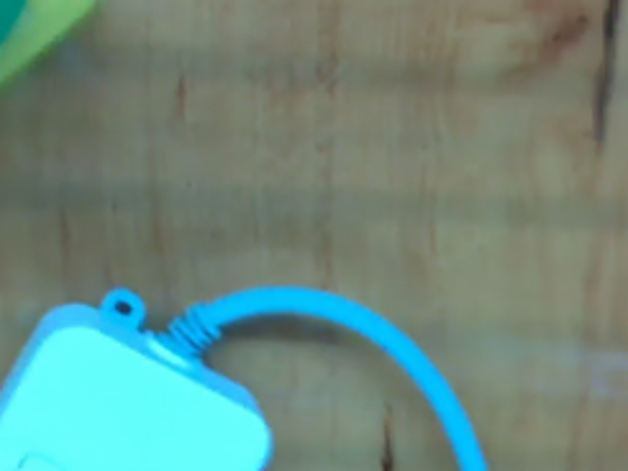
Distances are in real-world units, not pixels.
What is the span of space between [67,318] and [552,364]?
6.08 inches

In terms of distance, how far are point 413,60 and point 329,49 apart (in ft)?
0.084

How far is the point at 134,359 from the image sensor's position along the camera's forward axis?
315 millimetres

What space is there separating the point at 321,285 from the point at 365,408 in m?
0.042

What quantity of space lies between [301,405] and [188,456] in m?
0.049

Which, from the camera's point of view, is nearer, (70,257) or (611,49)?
(70,257)

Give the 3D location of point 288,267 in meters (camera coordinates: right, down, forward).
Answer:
(-0.008, 0.010, 0.352)

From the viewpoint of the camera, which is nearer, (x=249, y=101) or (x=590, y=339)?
(x=249, y=101)

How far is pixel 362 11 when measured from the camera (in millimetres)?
343

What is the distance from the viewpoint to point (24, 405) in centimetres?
31.1

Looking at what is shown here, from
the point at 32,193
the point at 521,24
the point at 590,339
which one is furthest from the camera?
the point at 590,339

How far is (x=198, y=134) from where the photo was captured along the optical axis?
338 mm

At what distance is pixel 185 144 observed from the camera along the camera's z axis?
33.8cm

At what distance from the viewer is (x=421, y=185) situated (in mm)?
357

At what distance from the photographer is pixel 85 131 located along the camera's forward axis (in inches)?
12.99

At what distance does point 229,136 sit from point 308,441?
99 mm

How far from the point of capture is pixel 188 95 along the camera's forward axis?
335 millimetres

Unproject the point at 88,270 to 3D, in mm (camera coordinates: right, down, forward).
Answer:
(-66, 10, 338)

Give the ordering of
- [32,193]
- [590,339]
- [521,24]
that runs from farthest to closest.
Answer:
1. [590,339]
2. [521,24]
3. [32,193]

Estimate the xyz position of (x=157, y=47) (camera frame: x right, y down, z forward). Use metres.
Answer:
(-0.045, -0.054, 0.331)

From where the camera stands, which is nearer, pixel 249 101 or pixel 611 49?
pixel 249 101

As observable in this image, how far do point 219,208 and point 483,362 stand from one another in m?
0.097

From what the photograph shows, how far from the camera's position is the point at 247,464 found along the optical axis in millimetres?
329
